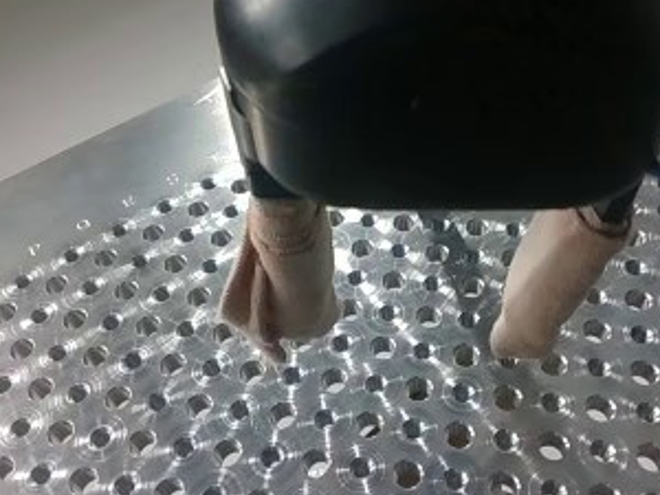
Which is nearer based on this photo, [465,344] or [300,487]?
[300,487]

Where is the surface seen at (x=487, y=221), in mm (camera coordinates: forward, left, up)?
(255, -61, 10)

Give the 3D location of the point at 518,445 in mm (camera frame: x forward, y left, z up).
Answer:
(198, -57, -60)

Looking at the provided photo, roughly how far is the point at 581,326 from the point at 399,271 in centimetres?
6.8

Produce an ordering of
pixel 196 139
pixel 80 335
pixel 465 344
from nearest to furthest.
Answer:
pixel 465 344
pixel 80 335
pixel 196 139

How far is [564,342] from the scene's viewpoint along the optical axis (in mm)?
218

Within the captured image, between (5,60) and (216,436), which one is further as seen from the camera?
(5,60)

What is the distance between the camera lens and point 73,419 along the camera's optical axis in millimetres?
227

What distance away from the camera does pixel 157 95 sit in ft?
1.098

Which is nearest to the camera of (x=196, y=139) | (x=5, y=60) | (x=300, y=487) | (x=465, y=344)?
(x=300, y=487)

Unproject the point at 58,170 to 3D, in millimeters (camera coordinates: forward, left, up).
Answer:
(306, 118, 33)

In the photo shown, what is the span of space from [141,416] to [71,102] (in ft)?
0.597

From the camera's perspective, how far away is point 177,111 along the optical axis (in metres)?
0.322

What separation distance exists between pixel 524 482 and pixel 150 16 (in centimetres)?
31.1

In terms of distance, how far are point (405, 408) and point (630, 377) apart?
0.238 feet

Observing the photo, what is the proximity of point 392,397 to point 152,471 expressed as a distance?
0.078 m

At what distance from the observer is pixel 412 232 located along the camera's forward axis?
257 millimetres

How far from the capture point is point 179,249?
0.879 ft

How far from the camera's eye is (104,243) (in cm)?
27.6

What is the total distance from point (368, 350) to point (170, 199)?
0.113 m

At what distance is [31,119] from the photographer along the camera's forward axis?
334mm

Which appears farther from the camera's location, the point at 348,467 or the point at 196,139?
the point at 196,139

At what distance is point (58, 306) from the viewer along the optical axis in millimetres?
258
